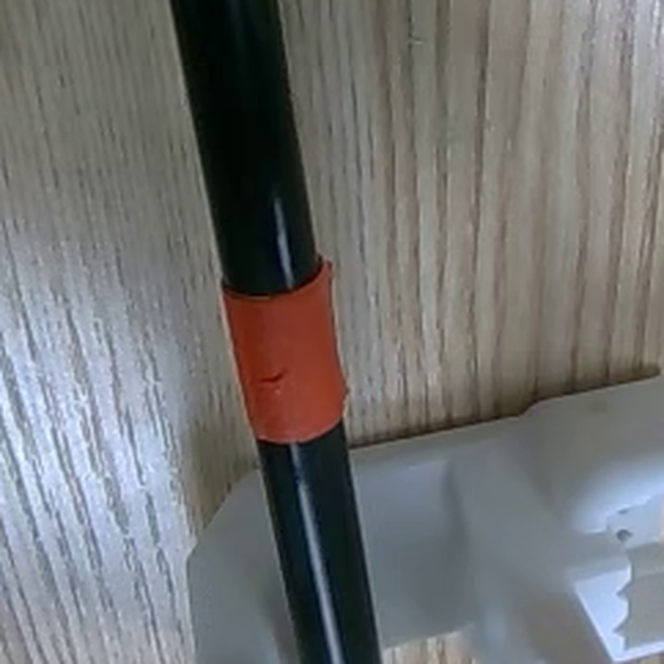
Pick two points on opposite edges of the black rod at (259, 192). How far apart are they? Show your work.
True size ≈ 1.0 cm
Edge pixels: (210, 202), (304, 184)
Size in the image = √((304 − 210)² + (202 − 184)²) = 96 px
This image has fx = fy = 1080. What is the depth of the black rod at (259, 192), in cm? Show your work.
Depth = focal length × true size ÷ size in the image = 1080 × 1.0 ÷ 96 = 11.2 cm
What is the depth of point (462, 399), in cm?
18.0
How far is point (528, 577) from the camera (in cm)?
16.2
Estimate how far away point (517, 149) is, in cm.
16.0
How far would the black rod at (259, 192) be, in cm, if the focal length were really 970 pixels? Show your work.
Depth = focal length × true size ÷ size in the image = 970 × 1.0 ÷ 96 = 10.1 cm
